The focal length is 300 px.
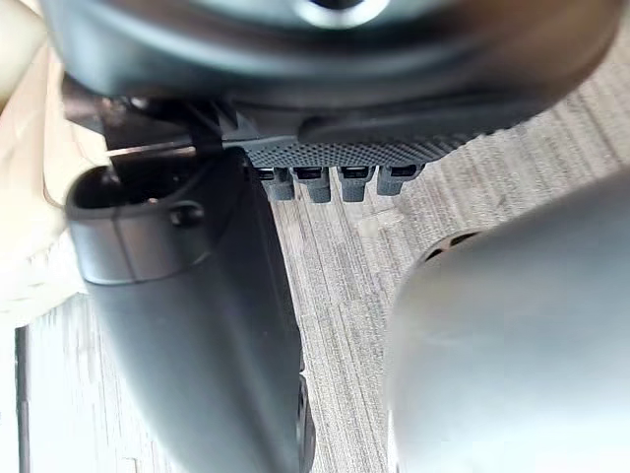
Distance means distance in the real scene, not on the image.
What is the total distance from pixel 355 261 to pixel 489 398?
1.920 ft

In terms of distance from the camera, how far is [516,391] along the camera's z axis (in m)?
0.07

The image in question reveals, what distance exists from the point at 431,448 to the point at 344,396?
619 mm

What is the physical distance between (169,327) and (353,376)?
64.8 centimetres

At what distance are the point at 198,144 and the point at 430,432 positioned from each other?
87mm

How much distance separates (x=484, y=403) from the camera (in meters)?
0.07

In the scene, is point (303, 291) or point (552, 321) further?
point (303, 291)

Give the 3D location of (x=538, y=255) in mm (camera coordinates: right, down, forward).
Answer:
(55, 4, 75)

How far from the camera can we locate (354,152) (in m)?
0.07

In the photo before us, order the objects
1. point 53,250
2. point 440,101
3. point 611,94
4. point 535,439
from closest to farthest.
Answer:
point 440,101 < point 535,439 < point 611,94 < point 53,250

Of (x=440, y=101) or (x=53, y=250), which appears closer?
(x=440, y=101)

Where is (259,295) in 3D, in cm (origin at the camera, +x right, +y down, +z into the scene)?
(-1.2, 1.0, 5.6)

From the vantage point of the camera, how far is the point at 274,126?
0.05m

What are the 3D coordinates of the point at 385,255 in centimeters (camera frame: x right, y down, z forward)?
(13.5, 3.1, 62.5)

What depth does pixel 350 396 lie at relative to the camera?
0.62 m

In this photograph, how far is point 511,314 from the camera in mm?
75

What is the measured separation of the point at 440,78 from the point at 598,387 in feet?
0.24

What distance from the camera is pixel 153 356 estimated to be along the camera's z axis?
4.7 cm

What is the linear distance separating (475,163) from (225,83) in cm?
60.0

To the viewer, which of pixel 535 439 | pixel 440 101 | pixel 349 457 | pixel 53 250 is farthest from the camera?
pixel 53 250

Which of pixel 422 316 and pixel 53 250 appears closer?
pixel 422 316

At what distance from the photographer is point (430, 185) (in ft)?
1.94

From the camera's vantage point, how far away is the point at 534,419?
0.07 m
